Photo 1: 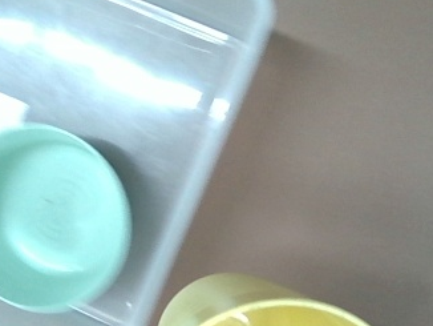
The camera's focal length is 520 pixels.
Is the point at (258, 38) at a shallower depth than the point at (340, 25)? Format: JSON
{"result": true}
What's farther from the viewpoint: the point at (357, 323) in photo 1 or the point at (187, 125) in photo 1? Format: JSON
{"result": "point at (187, 125) in photo 1"}
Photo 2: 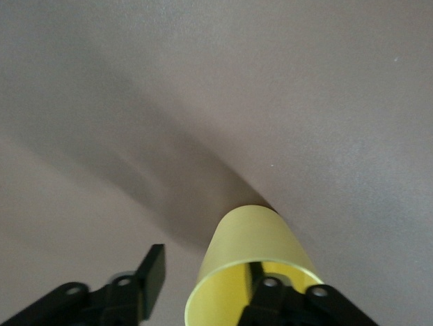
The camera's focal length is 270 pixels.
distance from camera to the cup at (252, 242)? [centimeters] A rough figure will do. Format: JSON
{"result_cm": 15}
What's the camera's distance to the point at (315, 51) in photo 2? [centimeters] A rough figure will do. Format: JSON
{"result_cm": 17}
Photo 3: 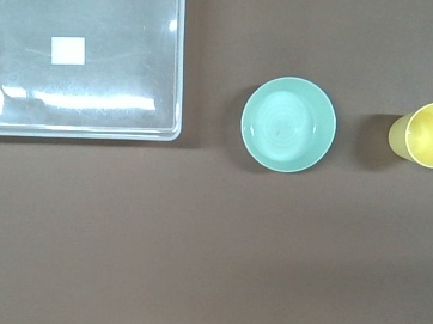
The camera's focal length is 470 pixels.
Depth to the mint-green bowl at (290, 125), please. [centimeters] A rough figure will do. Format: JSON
{"result_cm": 64}
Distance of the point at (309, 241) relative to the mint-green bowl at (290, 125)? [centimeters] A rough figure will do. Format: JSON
{"result_cm": 17}
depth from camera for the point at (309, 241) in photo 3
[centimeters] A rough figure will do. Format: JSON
{"result_cm": 65}
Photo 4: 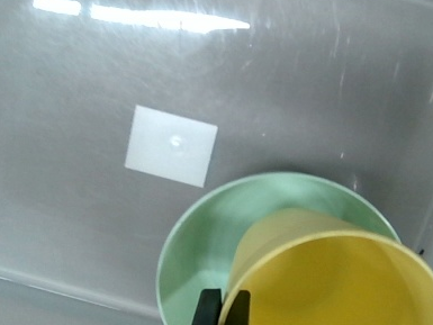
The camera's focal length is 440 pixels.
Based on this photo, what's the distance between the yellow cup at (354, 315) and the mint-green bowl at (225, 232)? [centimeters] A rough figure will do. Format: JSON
{"result_cm": 7}
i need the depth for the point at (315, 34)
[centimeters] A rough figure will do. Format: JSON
{"result_cm": 22}
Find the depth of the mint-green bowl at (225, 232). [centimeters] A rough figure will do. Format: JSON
{"result_cm": 22}
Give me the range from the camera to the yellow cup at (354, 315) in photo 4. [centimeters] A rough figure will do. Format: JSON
{"result_cm": 20}
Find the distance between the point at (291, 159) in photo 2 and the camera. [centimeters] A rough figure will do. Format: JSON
{"result_cm": 19}
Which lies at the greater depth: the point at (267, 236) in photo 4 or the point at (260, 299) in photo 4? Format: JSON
{"result": "point at (260, 299) in photo 4"}
